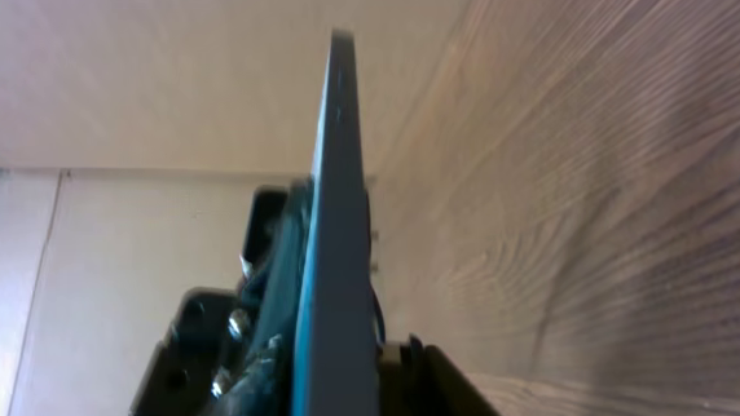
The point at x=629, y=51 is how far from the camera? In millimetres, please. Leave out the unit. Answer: 246
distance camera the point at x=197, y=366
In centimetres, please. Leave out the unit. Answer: 15
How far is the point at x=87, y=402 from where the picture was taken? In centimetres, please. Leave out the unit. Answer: 77
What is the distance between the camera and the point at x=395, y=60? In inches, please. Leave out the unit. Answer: 21
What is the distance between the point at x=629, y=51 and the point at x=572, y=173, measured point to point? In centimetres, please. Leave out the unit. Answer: 9
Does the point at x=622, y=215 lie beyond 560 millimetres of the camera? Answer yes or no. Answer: No
